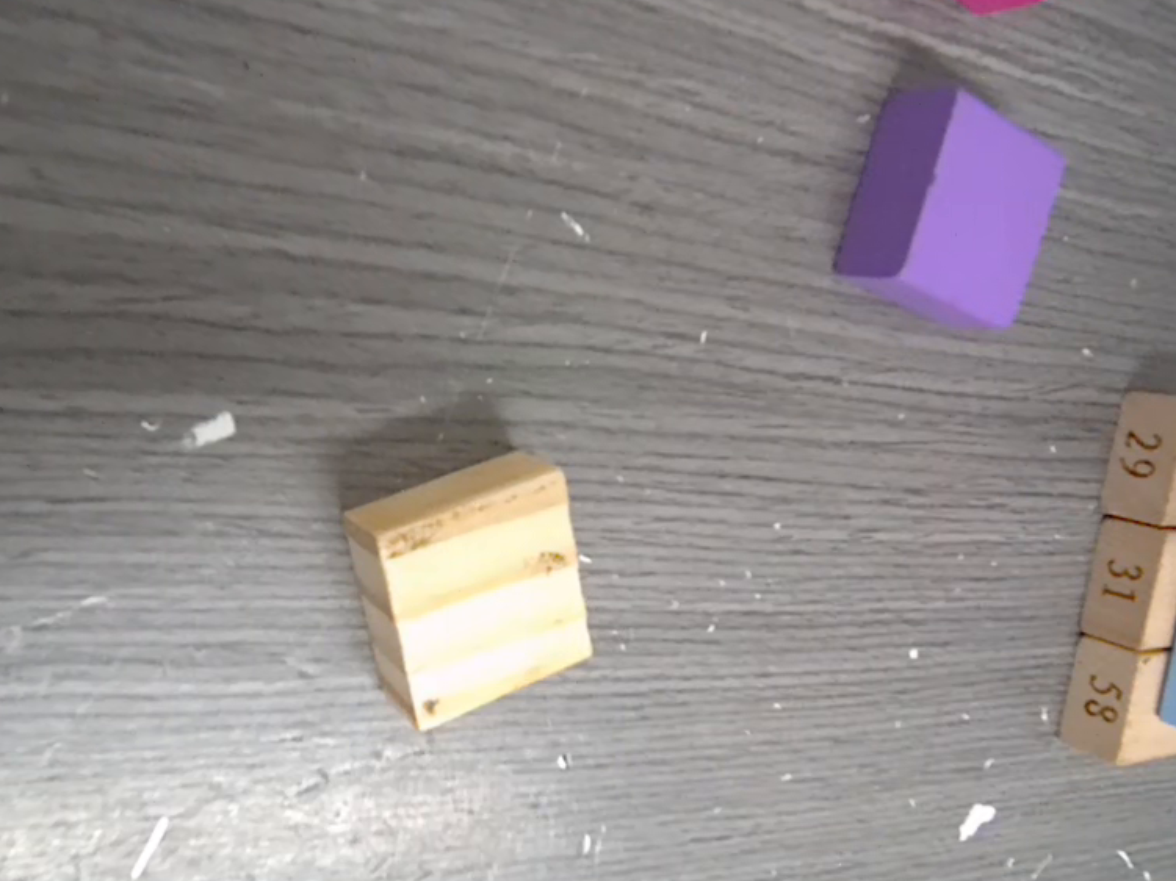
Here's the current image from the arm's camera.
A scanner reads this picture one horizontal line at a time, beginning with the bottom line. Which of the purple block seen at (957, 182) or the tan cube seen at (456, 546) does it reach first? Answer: The tan cube.
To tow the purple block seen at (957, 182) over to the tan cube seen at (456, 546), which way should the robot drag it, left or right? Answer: Left.
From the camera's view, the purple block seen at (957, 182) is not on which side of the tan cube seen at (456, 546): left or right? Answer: Left.
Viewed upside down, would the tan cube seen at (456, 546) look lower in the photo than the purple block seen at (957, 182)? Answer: No.
